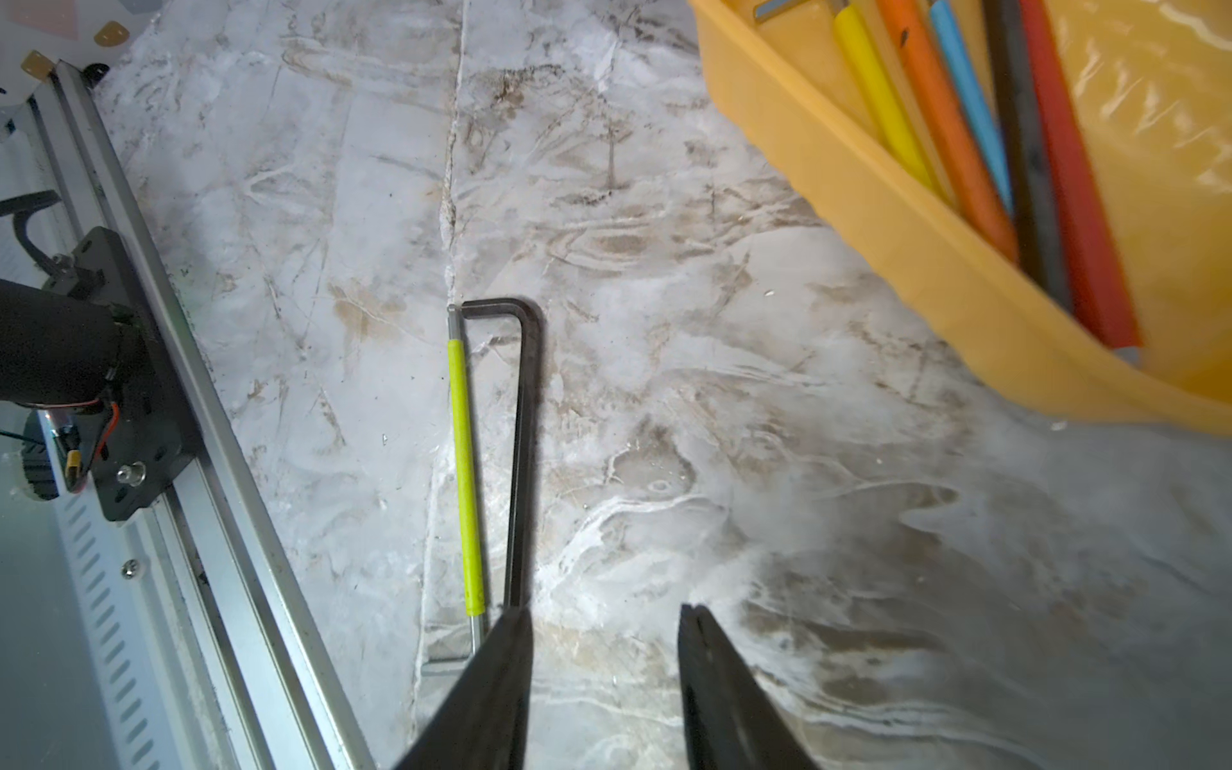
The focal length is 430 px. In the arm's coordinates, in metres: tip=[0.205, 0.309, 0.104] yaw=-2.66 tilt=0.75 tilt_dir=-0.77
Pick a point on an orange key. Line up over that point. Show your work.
Orange key: at (917, 68)
Spot straight below the gripper: (669, 567)
Offset right in the image ≈ 0.109 m
Offset up in the image ≈ 0.188 m
Image right, in the arm's axes = (cos(yaw), sin(yaw)) = (cos(-2.66), sin(-2.66)) = (-0.886, -0.463)
Image up, in the arm's axes = (-sin(yaw), cos(yaw)) = (0.463, -0.886)
Move = offset right · image right + offset up · image up = 0.109 · (-0.886, -0.463) + 0.188 · (0.463, -0.886) = (-0.010, -0.217) m
Target = tip + move = (0.205, 0.309) + (-0.010, -0.217) = (0.195, 0.092) m
Length of the move = √((-0.010)² + (-0.217)²) = 0.217 m
Lined up to begin with (within 0.02 m)? 0.217 ≥ 0.02, so no
